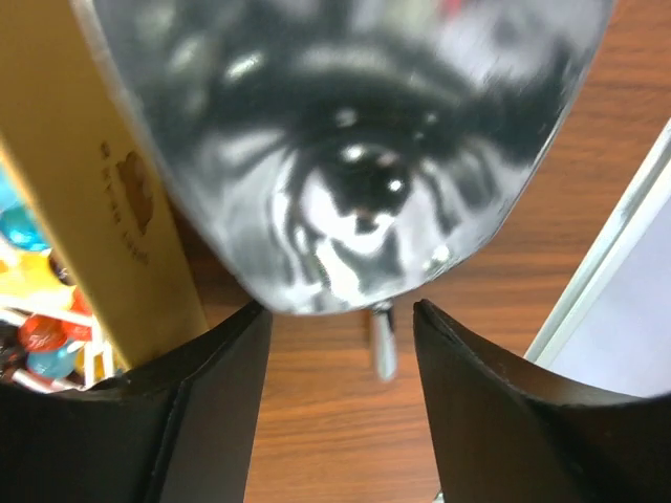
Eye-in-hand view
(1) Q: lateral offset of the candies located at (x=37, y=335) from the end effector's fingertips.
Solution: left 0.098 m
